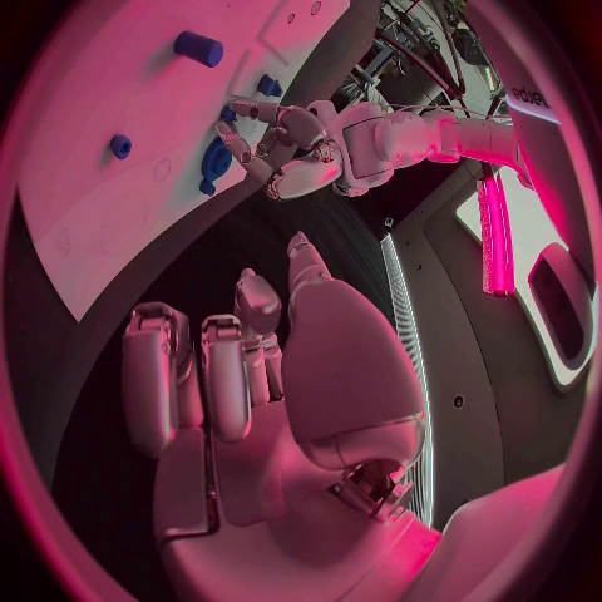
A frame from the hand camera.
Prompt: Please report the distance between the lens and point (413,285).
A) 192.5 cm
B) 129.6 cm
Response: A) 192.5 cm

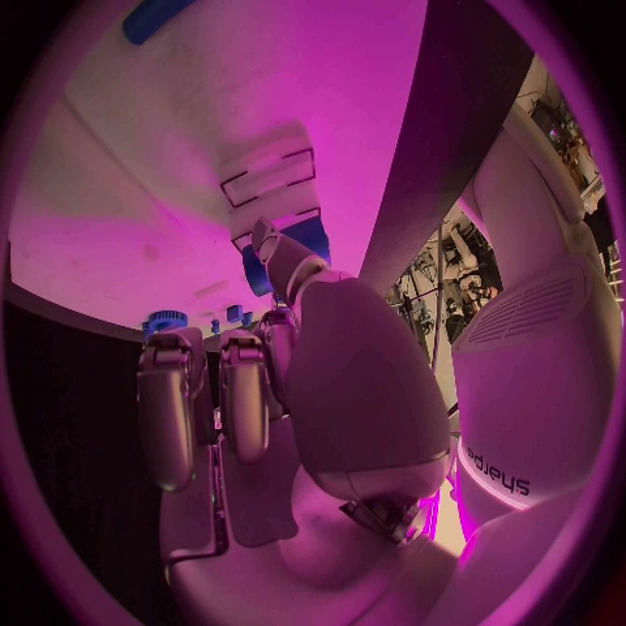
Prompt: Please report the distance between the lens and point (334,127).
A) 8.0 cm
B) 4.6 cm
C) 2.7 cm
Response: A) 8.0 cm

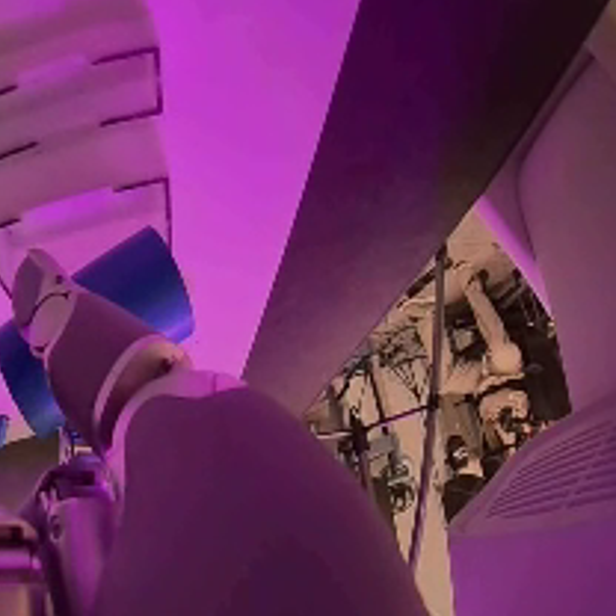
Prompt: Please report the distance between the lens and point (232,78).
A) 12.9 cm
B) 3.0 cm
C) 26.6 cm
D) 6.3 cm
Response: A) 12.9 cm

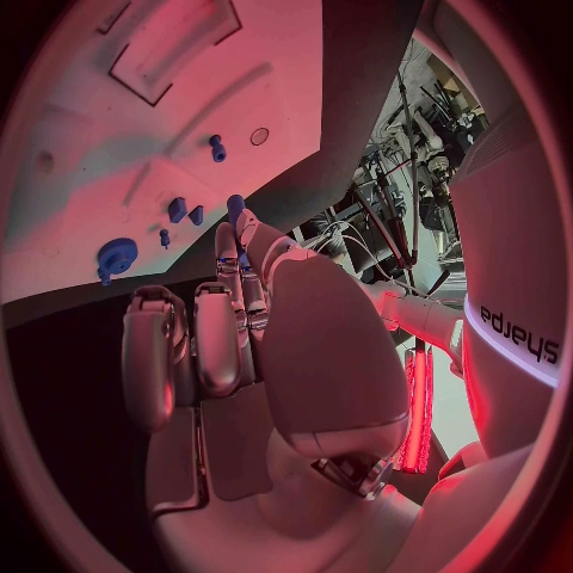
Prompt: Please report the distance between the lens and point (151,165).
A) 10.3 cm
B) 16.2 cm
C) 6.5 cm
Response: A) 10.3 cm

